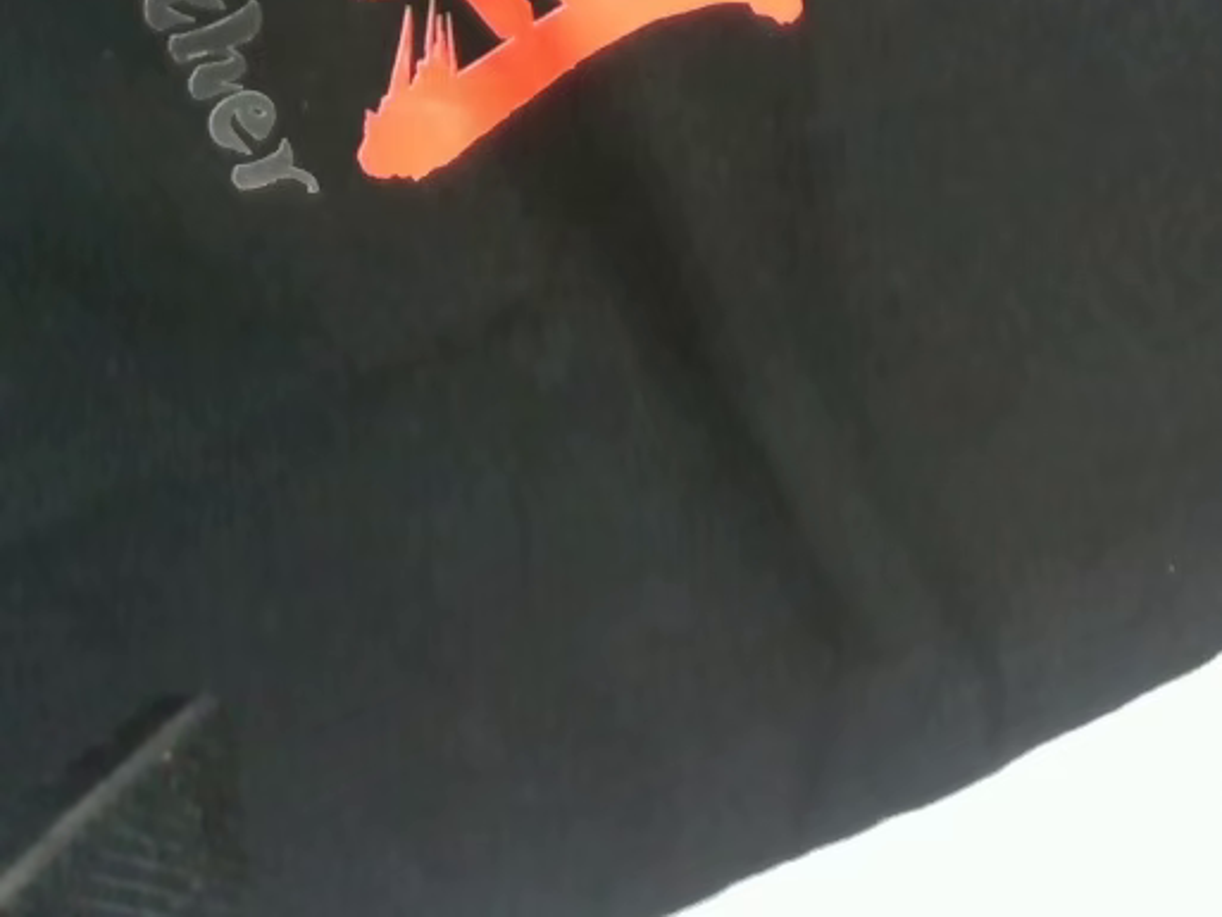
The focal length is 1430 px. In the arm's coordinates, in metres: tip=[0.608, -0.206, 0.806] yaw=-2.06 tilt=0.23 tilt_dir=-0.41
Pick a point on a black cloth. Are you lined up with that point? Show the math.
Black cloth: at (637, 498)
Where the gripper would land: (798, 467)
Gap right in the picture ≈ -0.023 m
Gap up in the picture ≈ -0.004 m
Picture right, in the arm's axes = (cos(yaw), sin(yaw)) = (cos(-2.06), sin(-2.06)) = (-0.470, -0.883)
Picture up, in the arm's axes = (-sin(yaw), cos(yaw)) = (0.883, -0.470)
Move = gap right · picture right + gap up · picture up = -0.023 · (-0.470, -0.883) + (-0.004) · (0.883, -0.470) = (0.007, 0.022) m
New position = tip + move = (0.608, -0.206) + (0.007, 0.022) = (0.615, -0.184) m
Distance to move = √(0.007² + 0.022²) = 0.023 m
Lined up (within 0.02 m)? 0.023 ≥ 0.02, so no
